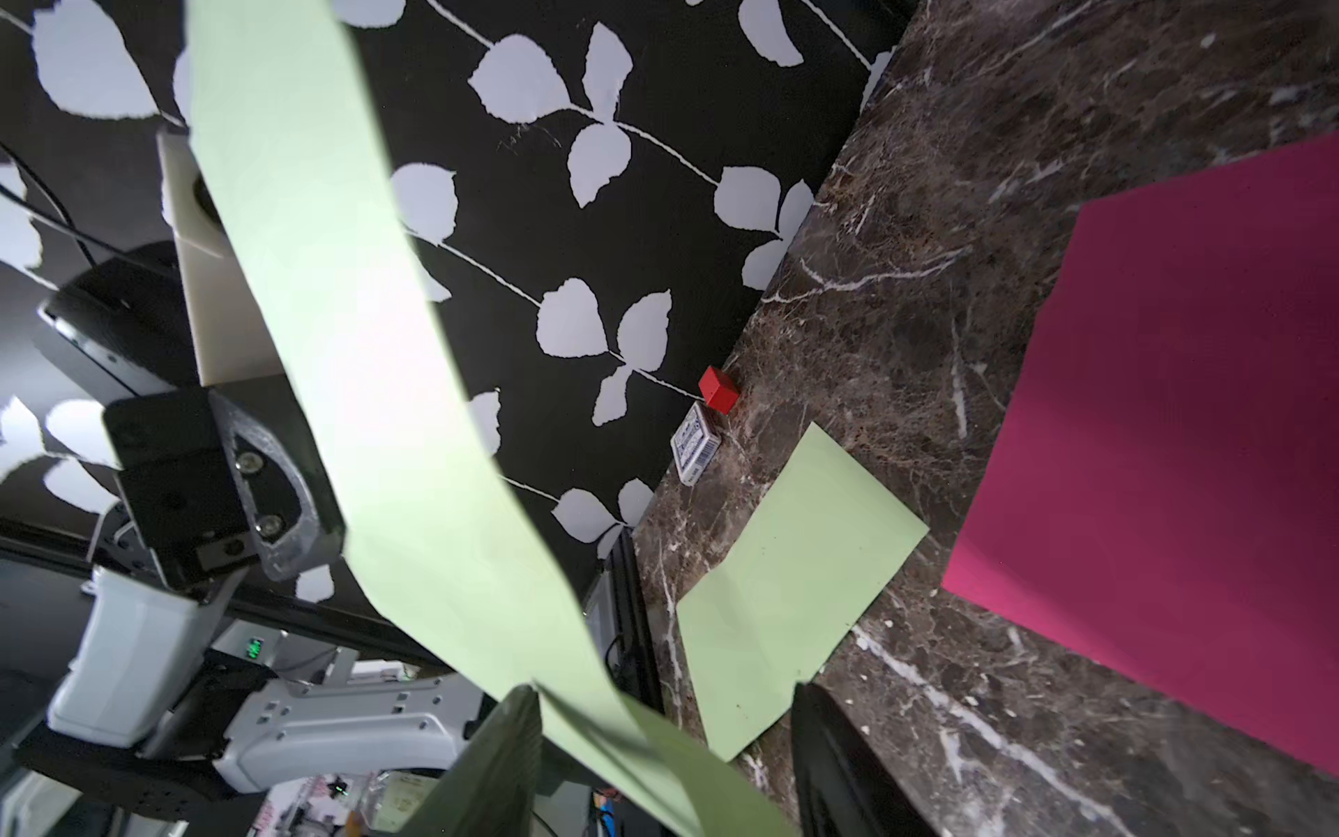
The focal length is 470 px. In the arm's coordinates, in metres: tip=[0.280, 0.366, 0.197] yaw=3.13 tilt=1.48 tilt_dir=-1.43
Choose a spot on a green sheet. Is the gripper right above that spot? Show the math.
Green sheet: at (769, 612)
Where the gripper would land: below the picture
Gap right in the picture ≈ -0.141 m
Gap up in the picture ≈ 0.161 m
Picture right, in the arm's axes = (cos(yaw), sin(yaw)) = (cos(3.13), sin(3.13)) = (-1.000, 0.012)
Picture up, in the arm's axes = (-sin(yaw), cos(yaw)) = (-0.012, -1.000)
Move = gap right * picture right + gap up * picture up = -0.141 * (-1.000, 0.012) + 0.161 * (-0.012, -1.000) = (0.139, -0.163) m
Goal = tip + move = (0.280, 0.366) + (0.139, -0.163) = (0.419, 0.203) m
Length of the move = sqrt(0.139^2 + (-0.163)^2) = 0.214 m
Lined up (within 0.02 m)? 0.214 >= 0.02, so no
